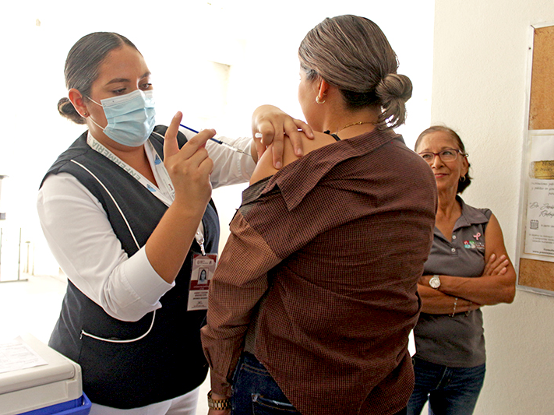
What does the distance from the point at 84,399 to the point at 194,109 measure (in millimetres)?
4643

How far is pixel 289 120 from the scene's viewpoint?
106 cm

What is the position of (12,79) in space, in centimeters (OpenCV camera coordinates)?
(-342, -166, 547)

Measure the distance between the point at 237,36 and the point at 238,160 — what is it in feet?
14.0

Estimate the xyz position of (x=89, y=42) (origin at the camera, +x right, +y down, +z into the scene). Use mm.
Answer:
(-541, -476, 1226)

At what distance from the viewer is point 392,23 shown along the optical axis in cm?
356

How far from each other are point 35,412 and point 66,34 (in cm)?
511

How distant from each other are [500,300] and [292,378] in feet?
3.96

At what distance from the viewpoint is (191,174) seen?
101cm

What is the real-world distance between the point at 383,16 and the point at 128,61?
2962mm

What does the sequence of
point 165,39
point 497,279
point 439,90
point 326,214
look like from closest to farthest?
point 326,214 → point 497,279 → point 439,90 → point 165,39

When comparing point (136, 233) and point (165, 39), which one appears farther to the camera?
point (165, 39)

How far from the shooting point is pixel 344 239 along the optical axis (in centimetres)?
86

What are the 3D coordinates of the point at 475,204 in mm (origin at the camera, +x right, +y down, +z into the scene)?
(979, -15, 2133)

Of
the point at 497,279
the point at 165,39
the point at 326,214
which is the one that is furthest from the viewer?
the point at 165,39

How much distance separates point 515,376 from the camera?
1.98 metres

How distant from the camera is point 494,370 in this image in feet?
6.70

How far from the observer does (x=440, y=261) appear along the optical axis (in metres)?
1.77

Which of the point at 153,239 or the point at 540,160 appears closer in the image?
the point at 153,239

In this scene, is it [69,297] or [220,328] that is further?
[69,297]

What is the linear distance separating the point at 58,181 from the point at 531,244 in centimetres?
191

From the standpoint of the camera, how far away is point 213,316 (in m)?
0.96

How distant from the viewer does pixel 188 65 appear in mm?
5228
